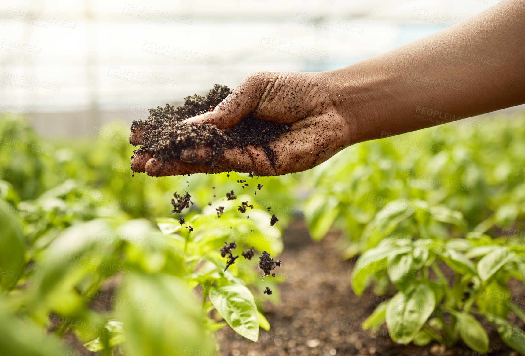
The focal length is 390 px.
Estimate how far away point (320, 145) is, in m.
0.379
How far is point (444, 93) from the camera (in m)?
0.375
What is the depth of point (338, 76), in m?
0.402
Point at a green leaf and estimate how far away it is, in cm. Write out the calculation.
Location: (409, 312)
Edges: (392, 339), (426, 285)
Apparent size = √((426 - 392)² + (339 - 285)²) = 64 px
Physical size ≈ 6.0 cm
Depth = focal length · physical size / apparent size = 390 · 6.0 / 64 = 36.6 cm
